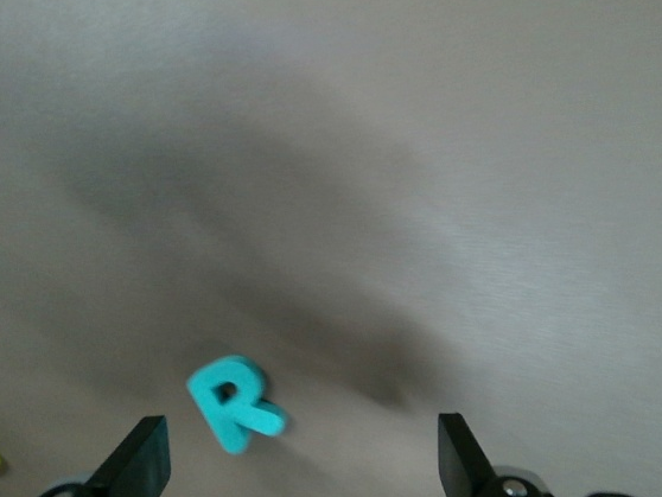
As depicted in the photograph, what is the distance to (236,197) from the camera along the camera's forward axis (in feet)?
0.557

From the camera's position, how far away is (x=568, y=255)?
16.7 centimetres

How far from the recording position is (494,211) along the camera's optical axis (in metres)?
0.166

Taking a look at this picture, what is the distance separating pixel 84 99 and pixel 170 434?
132 mm

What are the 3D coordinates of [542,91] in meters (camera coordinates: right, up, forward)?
(0.075, 0.056, 0.162)

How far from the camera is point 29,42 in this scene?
168 mm

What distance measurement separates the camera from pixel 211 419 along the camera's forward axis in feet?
0.556

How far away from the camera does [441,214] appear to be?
16.7 centimetres

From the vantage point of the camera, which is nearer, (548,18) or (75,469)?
(548,18)

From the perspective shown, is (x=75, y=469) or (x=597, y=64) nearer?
(x=597, y=64)

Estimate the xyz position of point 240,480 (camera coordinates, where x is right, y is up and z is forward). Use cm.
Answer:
(-3.6, -9.2, 18.0)

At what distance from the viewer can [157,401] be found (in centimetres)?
17.9

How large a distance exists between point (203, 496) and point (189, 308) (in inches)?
3.02

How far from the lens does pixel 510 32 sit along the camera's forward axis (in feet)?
0.527

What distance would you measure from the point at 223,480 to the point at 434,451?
0.084m

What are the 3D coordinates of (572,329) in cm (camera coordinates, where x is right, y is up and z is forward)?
(9.0, -3.0, 16.9)

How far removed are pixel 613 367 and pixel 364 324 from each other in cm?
9.5

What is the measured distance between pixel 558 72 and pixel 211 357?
16.4 cm

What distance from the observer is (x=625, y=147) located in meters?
0.162
